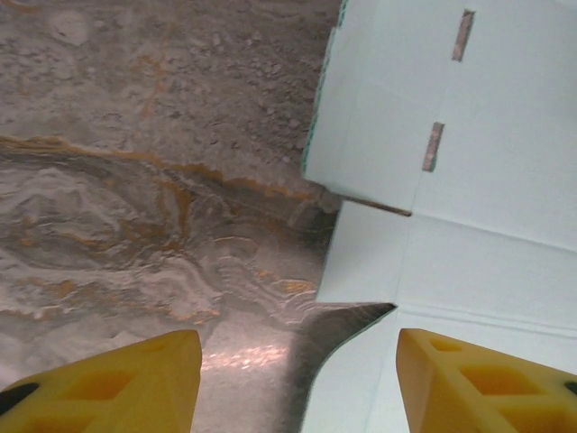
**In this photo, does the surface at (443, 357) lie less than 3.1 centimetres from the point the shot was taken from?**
No.

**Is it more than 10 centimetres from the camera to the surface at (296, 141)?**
Yes.

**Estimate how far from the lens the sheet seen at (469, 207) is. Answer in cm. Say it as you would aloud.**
Fifteen centimetres.

